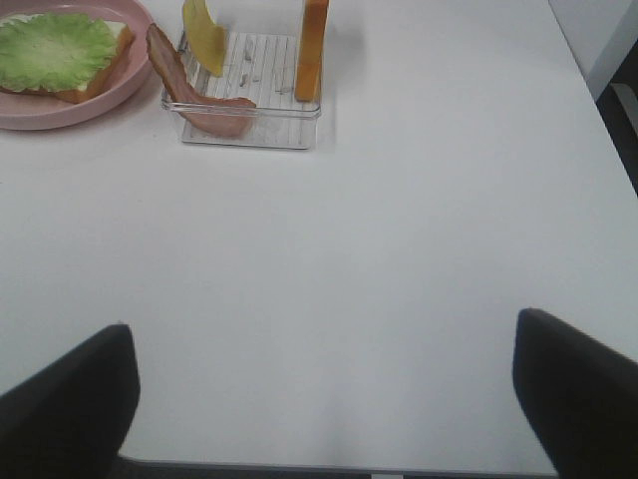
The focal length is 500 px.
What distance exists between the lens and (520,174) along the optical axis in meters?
0.452

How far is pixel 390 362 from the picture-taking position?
13.51 inches

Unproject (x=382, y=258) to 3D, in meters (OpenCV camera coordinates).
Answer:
(0.050, 0.030, 0.391)

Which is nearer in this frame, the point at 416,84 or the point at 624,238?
the point at 624,238

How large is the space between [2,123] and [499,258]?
1.405 feet

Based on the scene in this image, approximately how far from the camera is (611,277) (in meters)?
0.394

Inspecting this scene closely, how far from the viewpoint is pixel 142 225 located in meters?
0.396

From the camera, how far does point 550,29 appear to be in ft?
1.931

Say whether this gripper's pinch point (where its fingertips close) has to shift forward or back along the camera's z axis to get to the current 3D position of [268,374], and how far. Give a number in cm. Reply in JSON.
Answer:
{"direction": "forward", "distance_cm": 21.3}

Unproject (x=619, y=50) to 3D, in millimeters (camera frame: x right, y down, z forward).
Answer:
(306, -174, 512)

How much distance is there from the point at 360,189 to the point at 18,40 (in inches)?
13.83

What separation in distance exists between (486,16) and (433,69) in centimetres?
12.9

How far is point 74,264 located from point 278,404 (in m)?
0.184

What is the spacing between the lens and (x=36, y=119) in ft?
1.398

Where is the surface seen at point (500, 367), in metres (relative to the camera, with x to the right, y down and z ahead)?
(0.125, 0.101, 0.346)

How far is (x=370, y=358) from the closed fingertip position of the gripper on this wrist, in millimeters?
235

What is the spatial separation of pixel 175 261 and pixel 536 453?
0.278 metres

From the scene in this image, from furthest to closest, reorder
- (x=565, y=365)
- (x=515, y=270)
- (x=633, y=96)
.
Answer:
(x=633, y=96) > (x=515, y=270) > (x=565, y=365)

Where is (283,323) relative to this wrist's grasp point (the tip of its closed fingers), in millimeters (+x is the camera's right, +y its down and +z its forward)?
(-25, 42, 234)

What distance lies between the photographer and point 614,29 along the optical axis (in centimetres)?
49.8

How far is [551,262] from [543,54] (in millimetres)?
279

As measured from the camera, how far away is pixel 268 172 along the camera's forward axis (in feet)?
1.431

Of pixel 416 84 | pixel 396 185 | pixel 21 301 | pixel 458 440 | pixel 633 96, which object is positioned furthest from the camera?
pixel 633 96

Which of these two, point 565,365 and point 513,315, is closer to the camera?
point 565,365

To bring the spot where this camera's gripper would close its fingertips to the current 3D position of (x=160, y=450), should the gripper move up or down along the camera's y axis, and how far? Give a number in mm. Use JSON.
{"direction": "down", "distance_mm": 107}

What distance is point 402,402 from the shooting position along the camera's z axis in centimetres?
32.8

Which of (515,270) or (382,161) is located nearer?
(515,270)
